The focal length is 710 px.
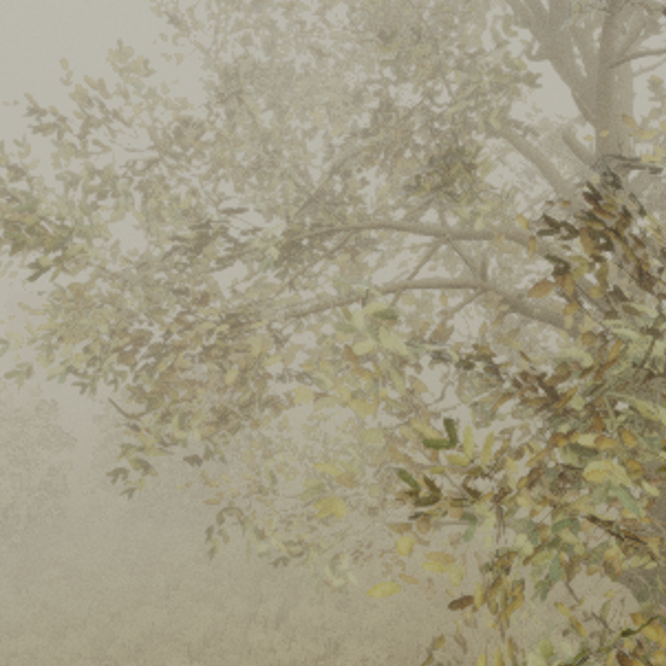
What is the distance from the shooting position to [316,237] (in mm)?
7409

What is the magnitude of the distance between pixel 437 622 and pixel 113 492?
36.0 ft

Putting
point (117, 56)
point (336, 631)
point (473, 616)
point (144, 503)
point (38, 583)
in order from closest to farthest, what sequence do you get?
point (117, 56) < point (473, 616) < point (336, 631) < point (38, 583) < point (144, 503)

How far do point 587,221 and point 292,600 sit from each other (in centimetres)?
1232

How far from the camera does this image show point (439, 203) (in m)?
7.10

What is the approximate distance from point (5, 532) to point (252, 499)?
5.64 meters

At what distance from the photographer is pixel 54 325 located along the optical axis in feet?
21.4

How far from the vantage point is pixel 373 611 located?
42.8 feet

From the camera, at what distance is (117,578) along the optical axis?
16.0m

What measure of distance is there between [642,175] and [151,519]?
15.7 meters

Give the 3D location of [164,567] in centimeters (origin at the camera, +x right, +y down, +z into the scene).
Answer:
(-349, 473, 1676)

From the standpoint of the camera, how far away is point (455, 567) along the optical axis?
306 cm

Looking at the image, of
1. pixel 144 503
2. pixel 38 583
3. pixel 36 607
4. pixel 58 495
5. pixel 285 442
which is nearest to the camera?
pixel 285 442

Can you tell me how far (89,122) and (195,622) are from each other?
33.8ft

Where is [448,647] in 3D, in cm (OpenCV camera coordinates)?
(196, 488, 1259)

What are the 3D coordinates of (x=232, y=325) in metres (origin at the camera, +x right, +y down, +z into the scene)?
(-0.92, -0.15, 6.92)

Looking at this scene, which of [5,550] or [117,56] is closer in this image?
[117,56]

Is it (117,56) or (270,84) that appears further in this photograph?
(270,84)

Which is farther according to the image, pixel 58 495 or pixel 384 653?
pixel 58 495

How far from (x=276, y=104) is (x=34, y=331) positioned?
4.82 meters

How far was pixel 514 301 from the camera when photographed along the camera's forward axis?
271 inches

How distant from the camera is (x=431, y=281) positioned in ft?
22.3

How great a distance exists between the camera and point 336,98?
28.0ft
